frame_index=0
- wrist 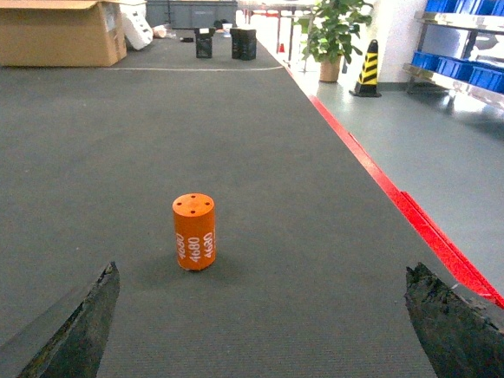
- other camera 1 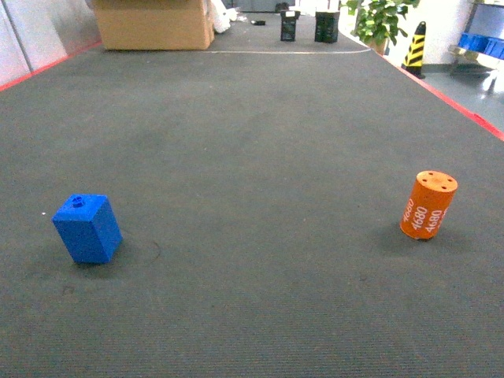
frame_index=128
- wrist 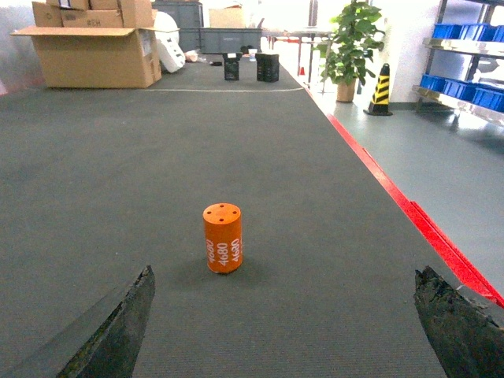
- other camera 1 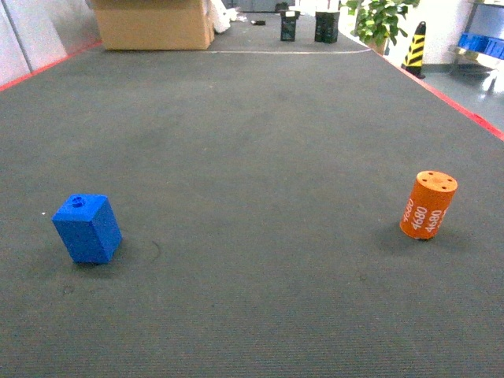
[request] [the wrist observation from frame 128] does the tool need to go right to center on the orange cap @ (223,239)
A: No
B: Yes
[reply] A
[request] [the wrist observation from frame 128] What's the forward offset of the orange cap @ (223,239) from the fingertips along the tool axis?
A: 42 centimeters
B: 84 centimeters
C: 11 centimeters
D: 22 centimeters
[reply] D
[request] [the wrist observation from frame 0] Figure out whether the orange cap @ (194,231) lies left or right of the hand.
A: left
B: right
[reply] A
